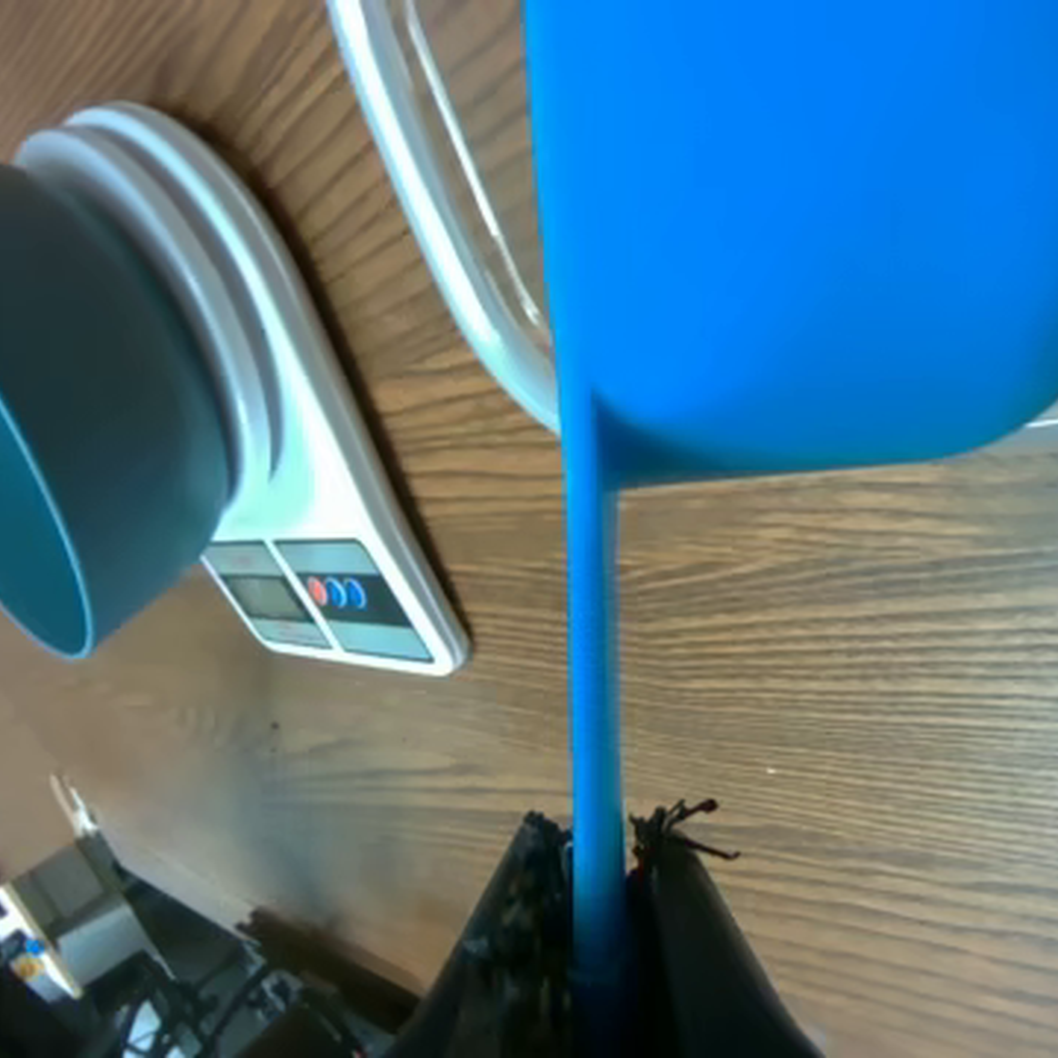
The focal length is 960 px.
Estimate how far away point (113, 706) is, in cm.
74.5
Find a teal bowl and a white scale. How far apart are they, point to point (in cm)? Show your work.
Teal bowl: pixel (7, 336), depth ≈ 24.5 cm
White scale: pixel (321, 571), depth ≈ 36.3 cm
Offset in the image plane ≈ 8.0 cm
Depth offset = 36.3 - 24.5 = 11.8 cm
Straight-line distance = sqrt(offset in the image plane^2 + depth offset^2) = sqrt(8.0^2 + 11.8^2) = 14.3 cm
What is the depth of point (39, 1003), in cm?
42.9
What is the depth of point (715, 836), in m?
0.312
